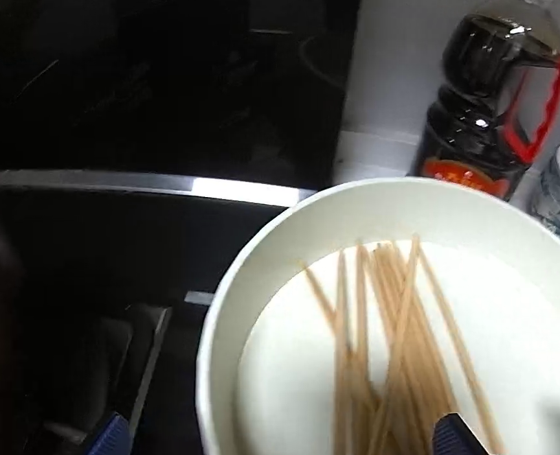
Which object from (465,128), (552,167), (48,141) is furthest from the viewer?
(48,141)

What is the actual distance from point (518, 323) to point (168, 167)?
0.335 m

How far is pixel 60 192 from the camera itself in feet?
1.234

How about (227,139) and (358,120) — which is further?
(358,120)

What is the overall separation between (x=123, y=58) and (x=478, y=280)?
1.110 ft

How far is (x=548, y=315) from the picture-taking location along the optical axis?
10.37 inches

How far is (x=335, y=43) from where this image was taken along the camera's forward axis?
267 millimetres

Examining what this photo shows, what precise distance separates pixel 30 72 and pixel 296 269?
31.2 cm

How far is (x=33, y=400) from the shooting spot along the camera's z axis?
15.8cm

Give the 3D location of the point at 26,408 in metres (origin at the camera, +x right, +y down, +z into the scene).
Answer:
(-0.126, 0.082, 0.151)

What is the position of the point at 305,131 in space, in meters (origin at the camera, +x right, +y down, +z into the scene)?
(0.021, -0.080, 0.324)

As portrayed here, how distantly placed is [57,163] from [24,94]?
0.293ft

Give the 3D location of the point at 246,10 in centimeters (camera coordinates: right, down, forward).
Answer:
(-2.3, -15.9, 25.7)

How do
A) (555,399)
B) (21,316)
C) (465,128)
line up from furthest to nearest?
(465,128) → (555,399) → (21,316)

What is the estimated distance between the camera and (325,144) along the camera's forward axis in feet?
1.081

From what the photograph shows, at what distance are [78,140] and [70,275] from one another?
0.143 m

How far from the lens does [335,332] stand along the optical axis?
0.814ft

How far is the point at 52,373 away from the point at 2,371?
2.21 inches

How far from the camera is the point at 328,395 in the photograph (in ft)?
0.719

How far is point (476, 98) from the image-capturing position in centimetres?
25.8

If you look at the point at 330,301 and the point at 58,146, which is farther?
the point at 58,146

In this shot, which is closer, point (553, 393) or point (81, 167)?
point (553, 393)

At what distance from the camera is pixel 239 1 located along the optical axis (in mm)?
253
